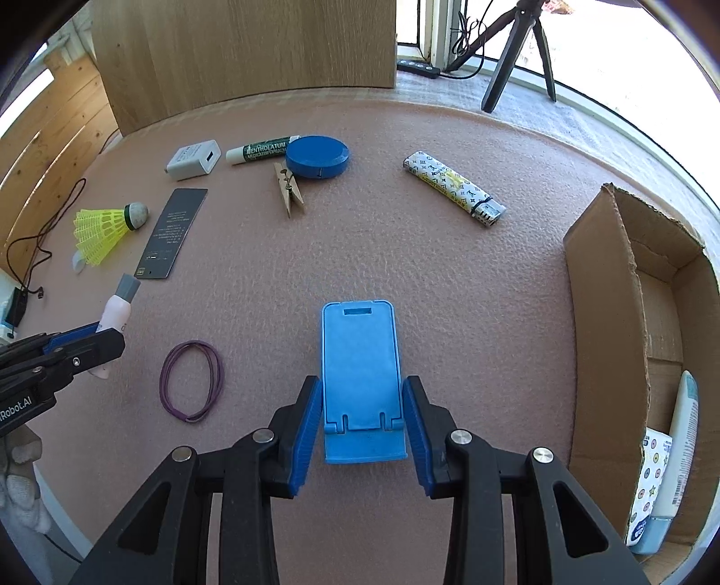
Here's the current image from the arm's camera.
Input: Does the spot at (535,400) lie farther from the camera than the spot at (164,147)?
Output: no
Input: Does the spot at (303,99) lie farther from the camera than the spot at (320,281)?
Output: yes
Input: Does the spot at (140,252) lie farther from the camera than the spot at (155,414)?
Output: yes
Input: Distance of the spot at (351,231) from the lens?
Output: 17.7 centimeters
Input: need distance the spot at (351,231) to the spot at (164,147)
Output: 33.2 centimeters
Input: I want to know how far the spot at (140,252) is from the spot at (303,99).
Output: 25.1 centimeters
